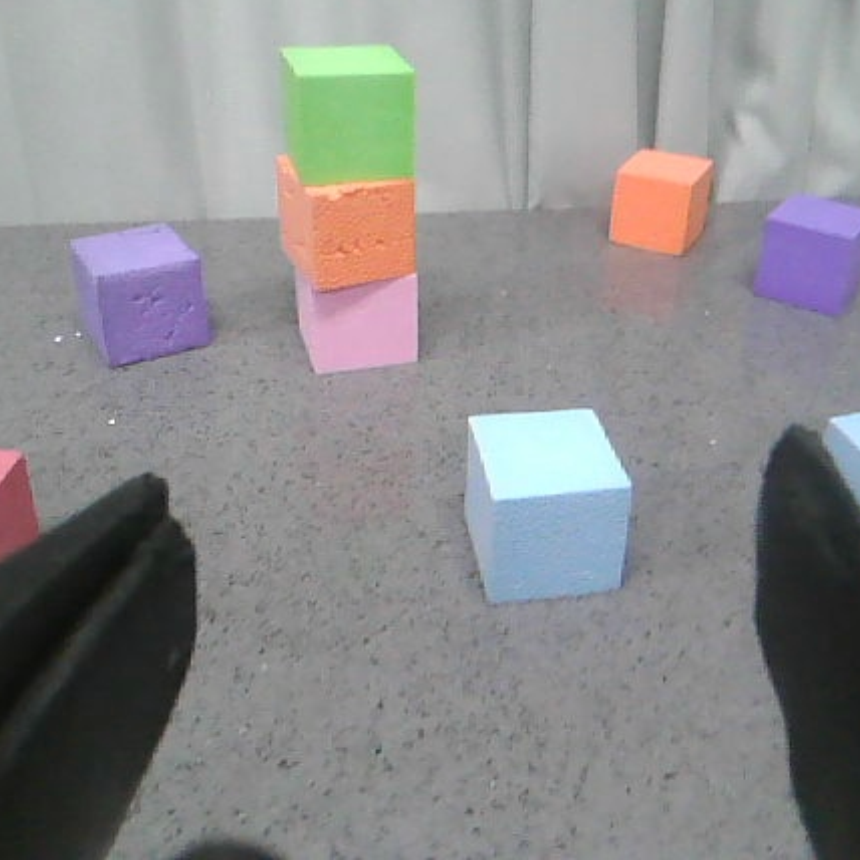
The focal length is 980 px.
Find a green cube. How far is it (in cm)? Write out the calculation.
Pixel: (346, 95)
Opposite edges: (347, 47), (350, 180)
Size in pixels = sqrt((350 - 347)^2 + (180 - 47)^2) = 133 px
Real size ≈ 7.4 cm
Depth = focal length * real size / size in pixels = 980 * 7.4 / 133 = 54.5 cm
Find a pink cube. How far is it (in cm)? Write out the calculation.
Pixel: (356, 328)
Opposite edges: (300, 322), (416, 322)
Size in pixels = 416 - 300 = 116 px
Real size ≈ 6.9 cm
Depth = focal length * real size / size in pixels = 980 * 6.9 / 116 = 58.3 cm
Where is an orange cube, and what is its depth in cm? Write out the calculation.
Pixel: (664, 187)
Opposite edges: (653, 249), (668, 154)
Size in pixels = sqrt((668 - 653)^2 + (249 - 154)^2) = 96 px
Real size ≈ 7.5 cm
Depth = focal length * real size / size in pixels = 980 * 7.5 / 96 = 76.6 cm
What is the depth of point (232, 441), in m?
0.517
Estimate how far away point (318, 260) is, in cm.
53.4
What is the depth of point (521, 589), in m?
0.423
